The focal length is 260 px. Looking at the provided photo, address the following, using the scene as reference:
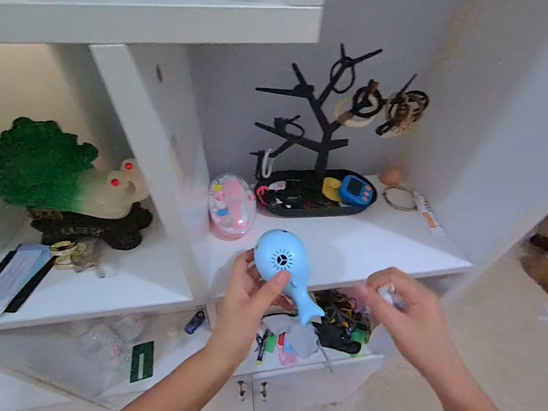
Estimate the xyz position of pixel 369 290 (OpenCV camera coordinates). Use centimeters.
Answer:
(10.7, 9.6, 29.5)

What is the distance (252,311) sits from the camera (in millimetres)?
287

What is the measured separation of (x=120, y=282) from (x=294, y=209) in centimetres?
29.9

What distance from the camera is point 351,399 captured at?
124.2 cm

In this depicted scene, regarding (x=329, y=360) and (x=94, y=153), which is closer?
(x=94, y=153)

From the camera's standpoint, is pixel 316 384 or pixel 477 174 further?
pixel 316 384

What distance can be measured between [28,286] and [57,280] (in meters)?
0.035

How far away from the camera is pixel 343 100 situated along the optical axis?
376 millimetres

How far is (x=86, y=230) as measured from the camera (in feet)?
1.259

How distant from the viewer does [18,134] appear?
0.307m

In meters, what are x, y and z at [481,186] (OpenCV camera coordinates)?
(0.322, -0.030, 0.405)

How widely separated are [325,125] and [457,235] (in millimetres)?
294

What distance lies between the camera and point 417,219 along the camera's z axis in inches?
18.48

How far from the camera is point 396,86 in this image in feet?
1.208

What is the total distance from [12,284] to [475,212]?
0.691 metres

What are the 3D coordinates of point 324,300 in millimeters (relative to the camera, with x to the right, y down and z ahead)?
(138, 259, 713)

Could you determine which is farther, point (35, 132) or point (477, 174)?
point (477, 174)

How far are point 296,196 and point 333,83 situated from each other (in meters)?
0.210

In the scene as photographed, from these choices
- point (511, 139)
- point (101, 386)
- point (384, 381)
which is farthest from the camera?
point (384, 381)

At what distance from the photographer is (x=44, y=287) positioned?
352 mm

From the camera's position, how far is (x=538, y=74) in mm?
321

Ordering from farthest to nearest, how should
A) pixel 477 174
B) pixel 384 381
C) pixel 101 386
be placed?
pixel 384 381
pixel 101 386
pixel 477 174

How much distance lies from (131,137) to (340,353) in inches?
29.02
